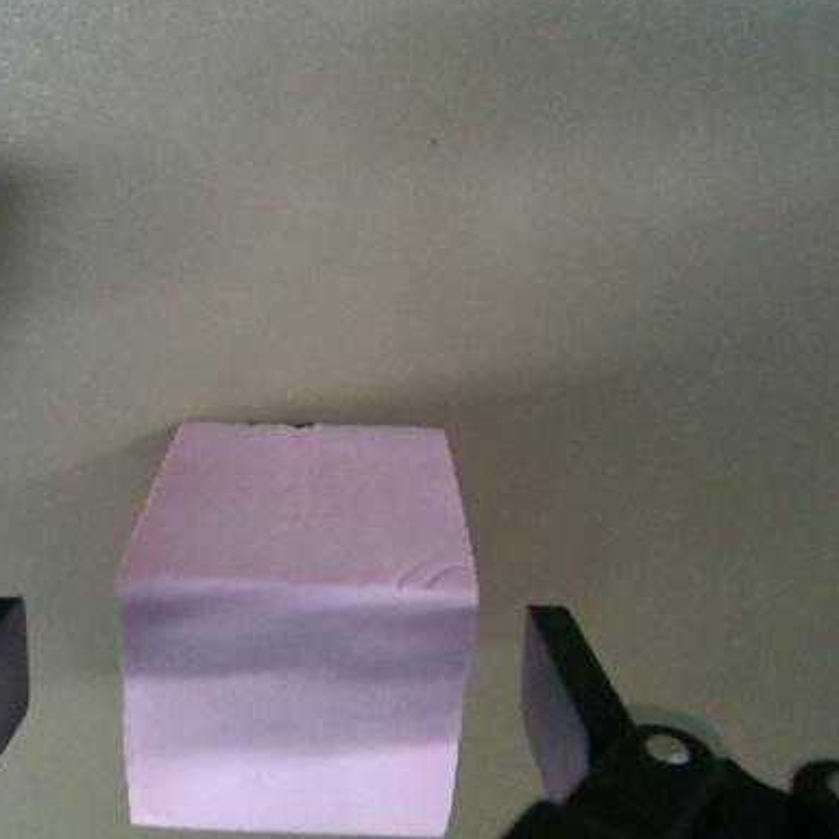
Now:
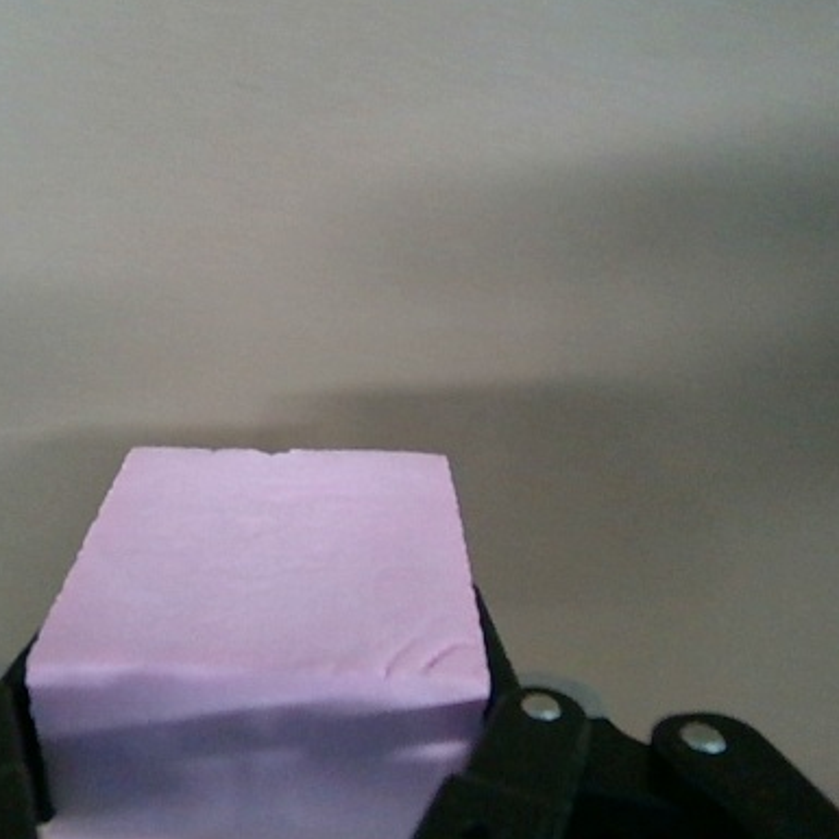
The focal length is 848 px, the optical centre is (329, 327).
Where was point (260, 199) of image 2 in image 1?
out of view
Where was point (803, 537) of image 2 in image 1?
out of view
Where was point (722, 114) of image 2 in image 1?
out of view
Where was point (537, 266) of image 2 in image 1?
out of view
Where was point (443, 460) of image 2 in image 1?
moved
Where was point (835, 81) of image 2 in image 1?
out of view
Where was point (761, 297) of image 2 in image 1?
out of view
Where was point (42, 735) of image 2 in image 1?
on the gripper
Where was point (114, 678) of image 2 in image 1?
moved
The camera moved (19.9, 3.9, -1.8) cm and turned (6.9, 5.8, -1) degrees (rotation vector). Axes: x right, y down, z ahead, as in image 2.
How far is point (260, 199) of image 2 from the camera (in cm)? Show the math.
In image 1: out of view, so can't triangulate
Depth ≈ 21.6 cm
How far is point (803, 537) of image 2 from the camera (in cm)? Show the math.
In image 1: out of view, so can't triangulate
Depth ≈ 25.1 cm
